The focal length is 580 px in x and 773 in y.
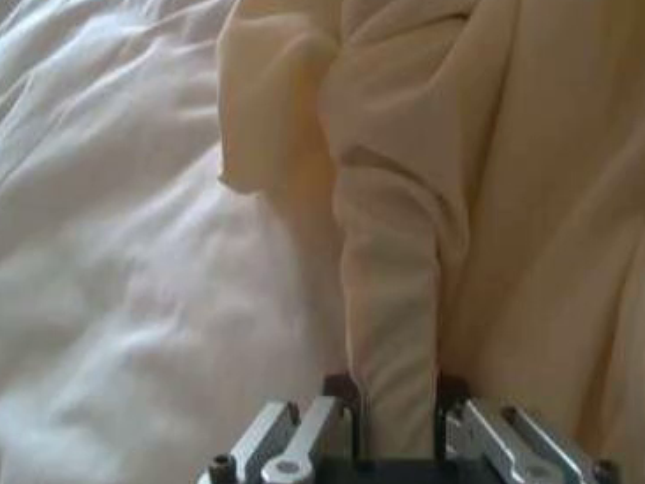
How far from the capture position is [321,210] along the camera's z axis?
9.78 inches

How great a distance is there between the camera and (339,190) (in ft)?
0.634

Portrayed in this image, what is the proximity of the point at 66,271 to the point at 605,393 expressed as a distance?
0.314 m

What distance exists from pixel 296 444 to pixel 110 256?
0.772 feet

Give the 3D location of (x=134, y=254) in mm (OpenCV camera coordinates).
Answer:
(-105, 5, 331)

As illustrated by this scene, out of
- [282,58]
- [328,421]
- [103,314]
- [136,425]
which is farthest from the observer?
[103,314]

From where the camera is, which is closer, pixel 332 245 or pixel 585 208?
pixel 585 208

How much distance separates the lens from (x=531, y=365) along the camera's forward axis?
181 mm

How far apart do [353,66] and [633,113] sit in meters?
0.097

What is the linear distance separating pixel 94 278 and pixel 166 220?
0.055m

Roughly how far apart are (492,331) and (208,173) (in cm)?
18.7

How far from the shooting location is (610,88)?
188mm

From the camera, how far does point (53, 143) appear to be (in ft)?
1.425

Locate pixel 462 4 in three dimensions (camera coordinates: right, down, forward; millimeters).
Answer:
(49, -63, 195)

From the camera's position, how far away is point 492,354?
7.55 inches

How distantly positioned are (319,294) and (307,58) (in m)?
0.073

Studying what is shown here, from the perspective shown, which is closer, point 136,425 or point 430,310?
point 430,310

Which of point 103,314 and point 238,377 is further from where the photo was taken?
point 103,314

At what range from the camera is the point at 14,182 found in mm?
434

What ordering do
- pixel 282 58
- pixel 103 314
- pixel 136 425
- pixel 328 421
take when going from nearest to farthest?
pixel 328 421, pixel 282 58, pixel 136 425, pixel 103 314

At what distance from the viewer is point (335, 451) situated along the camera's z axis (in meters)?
0.157

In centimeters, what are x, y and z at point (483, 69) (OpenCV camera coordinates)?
(5.5, -4.4, 19.0)

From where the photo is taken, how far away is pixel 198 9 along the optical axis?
43.3cm
